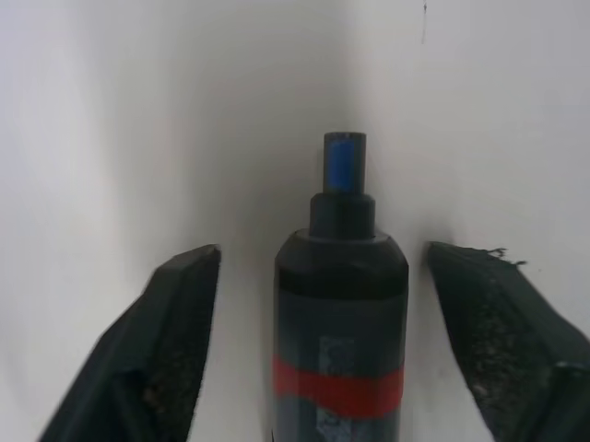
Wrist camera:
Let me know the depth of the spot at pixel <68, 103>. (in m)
About 0.111 metres.
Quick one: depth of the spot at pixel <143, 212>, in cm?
About 11.3 centimetres.
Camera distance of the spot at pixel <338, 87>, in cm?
About 10.4 centimetres.
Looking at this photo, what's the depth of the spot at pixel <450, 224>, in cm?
About 10.6 centimetres.
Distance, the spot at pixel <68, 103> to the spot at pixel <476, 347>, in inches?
About 5.1 inches.
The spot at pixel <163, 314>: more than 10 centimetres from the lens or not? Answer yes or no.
No.
